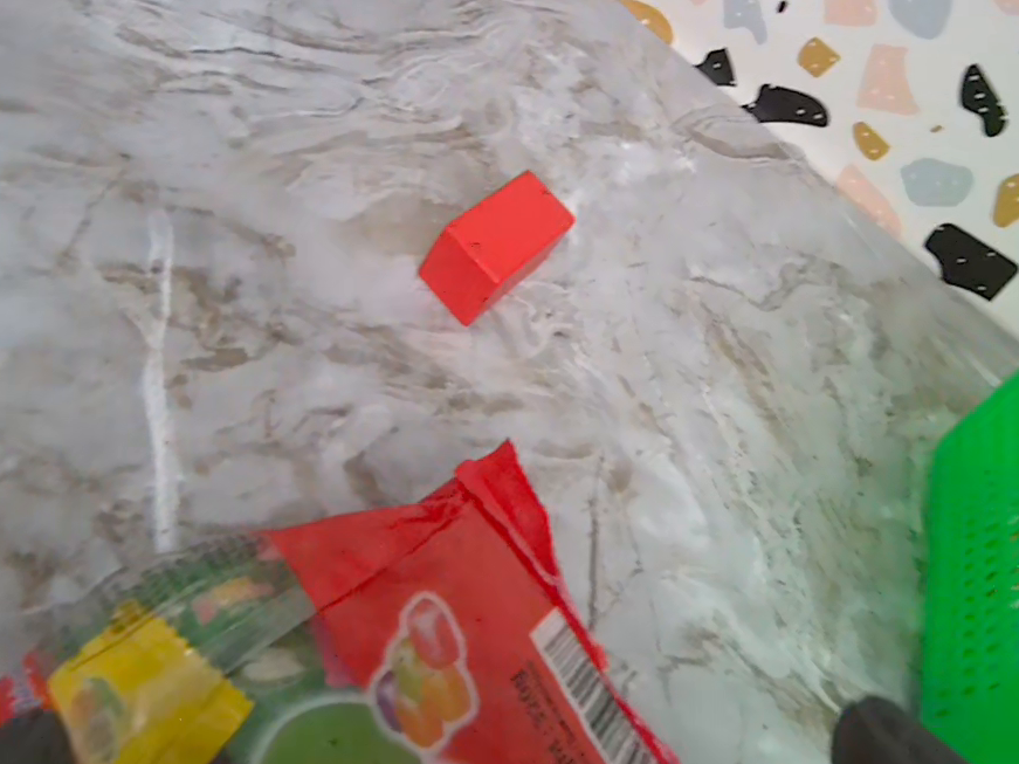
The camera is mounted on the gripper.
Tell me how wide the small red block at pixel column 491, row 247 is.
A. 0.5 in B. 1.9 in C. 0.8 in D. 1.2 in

D

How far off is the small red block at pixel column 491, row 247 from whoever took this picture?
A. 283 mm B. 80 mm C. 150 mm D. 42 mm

A

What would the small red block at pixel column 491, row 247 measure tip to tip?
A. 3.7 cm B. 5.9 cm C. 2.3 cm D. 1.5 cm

B

